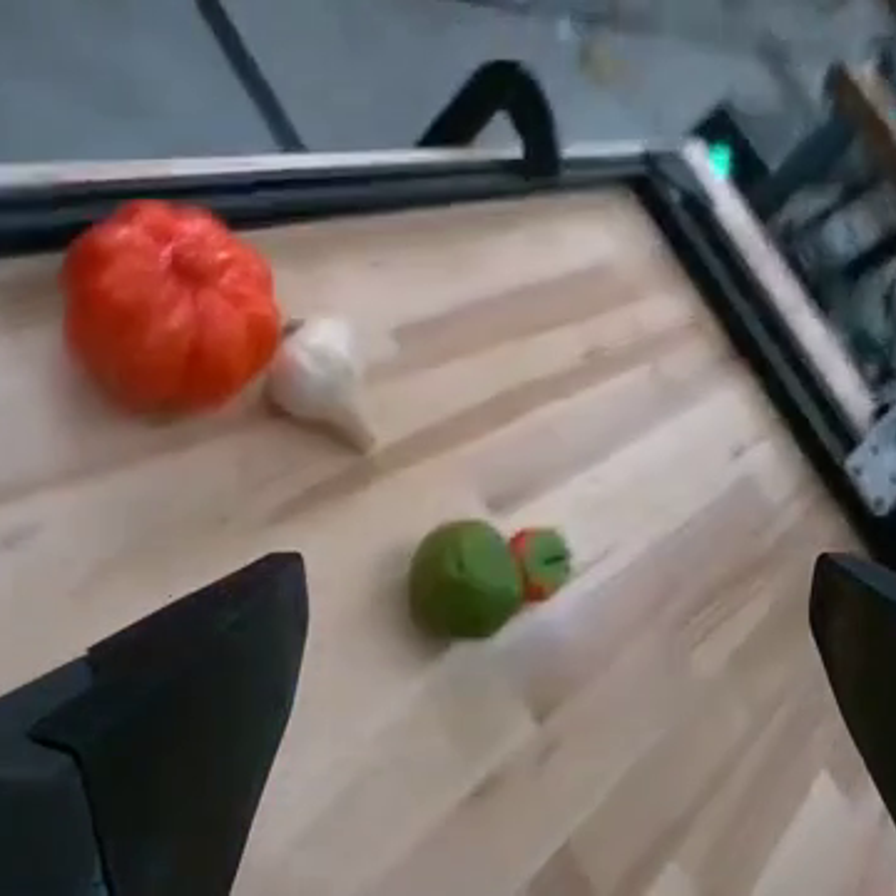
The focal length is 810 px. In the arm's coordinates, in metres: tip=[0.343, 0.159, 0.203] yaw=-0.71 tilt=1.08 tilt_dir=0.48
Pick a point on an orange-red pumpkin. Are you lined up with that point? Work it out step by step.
Orange-red pumpkin: pixel (170, 304)
Where the gripper would land if it went straight down: (139, 835)
Error right in the image ≈ -0.045 m, after correcting for the viewing angle (in raw pixels, the point is right of the landing spot)
Error up in the image ≈ 0.159 m
Image right, in the arm's axes = (cos(yaw), sin(yaw)) = (cos(-0.71), sin(-0.71)) = (0.758, -0.652)
Image up, in the arm's axes = (-sin(yaw), cos(yaw)) = (0.652, 0.758)
Move = error right * image right + error up * image up = -0.045 * (0.758, -0.652) + 0.159 * (0.652, 0.758) = (0.070, 0.150) m
New position = tip + move = (0.343, 0.159) + (0.070, 0.150) = (0.413, 0.309) m
Distance to move = sqrt(0.070^2 + 0.150^2) = 0.166 m
Lined up (within 0.02 m)? 0.166 >= 0.02, so no
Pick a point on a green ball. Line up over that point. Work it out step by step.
Green ball: pixel (464, 578)
Where the gripper would land if it went straight down: (139, 835)
Error right in the image ≈ 0.094 m
Error up in the image ≈ 0.101 m
Image right, in the arm's axes = (cos(yaw), sin(yaw)) = (cos(-0.71), sin(-0.71)) = (0.758, -0.652)
Image up, in the arm's axes = (-sin(yaw), cos(yaw)) = (0.652, 0.758)
Move = error right * image right + error up * image up = 0.094 * (0.758, -0.652) + 0.101 * (0.652, 0.758) = (0.137, 0.015) m
New position = tip + move = (0.343, 0.159) + (0.137, 0.015) = (0.480, 0.174) m
Distance to move = sqrt(0.137^2 + 0.015^2) = 0.138 m
Lined up to begin with (within 0.02 m)? 0.138 >= 0.02, so no
